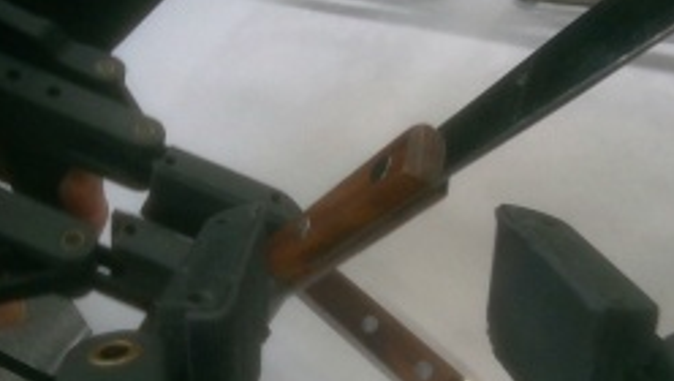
distance from the surface at (x=80, y=287) to the surface at (x=139, y=262) is roughly 14 mm
In this photo, of the surface at (x=430, y=72) and the surface at (x=82, y=227), the one closer to the camera is the surface at (x=82, y=227).
The camera is separated from the surface at (x=85, y=140) by 148 mm.
